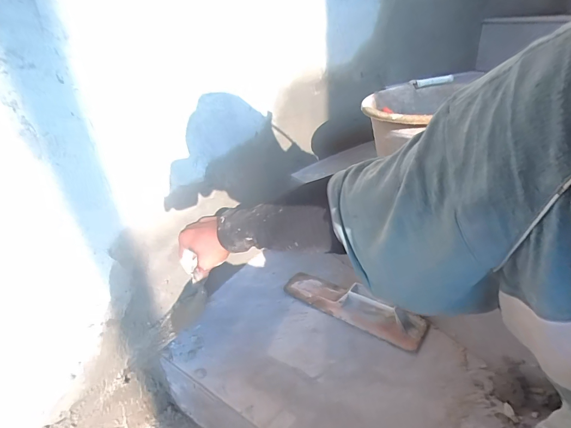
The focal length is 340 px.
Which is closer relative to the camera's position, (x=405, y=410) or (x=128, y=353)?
(x=405, y=410)

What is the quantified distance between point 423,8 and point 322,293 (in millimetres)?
993

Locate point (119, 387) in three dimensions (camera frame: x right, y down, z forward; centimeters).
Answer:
(-27.0, 28.3, 55.1)

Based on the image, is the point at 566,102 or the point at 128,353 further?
the point at 128,353

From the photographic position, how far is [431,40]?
3.837 feet

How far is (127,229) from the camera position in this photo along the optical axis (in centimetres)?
51.9

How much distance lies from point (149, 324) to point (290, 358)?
25.2 centimetres

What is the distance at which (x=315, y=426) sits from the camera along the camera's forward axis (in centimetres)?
47.8

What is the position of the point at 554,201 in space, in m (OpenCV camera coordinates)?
(0.154, -0.007, 0.193)

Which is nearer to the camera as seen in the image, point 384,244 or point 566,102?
point 566,102

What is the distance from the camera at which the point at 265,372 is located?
555 mm

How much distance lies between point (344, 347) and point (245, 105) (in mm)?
486

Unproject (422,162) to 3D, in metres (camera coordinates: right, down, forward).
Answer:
(0.113, -0.043, 0.280)

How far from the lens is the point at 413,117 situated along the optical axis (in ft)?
1.751

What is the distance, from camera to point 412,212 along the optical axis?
29.0 cm

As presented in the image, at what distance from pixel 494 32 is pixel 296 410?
1.530 metres

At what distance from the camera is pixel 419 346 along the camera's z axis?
0.568 m

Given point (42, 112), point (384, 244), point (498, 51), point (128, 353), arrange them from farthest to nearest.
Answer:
1. point (498, 51)
2. point (128, 353)
3. point (42, 112)
4. point (384, 244)

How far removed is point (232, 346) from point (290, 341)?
0.102 m

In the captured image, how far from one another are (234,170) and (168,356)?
379 mm

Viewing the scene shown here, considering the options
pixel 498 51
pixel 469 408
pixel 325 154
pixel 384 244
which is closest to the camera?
pixel 384 244

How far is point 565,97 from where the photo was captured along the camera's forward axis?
177mm

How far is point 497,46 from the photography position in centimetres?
136.3
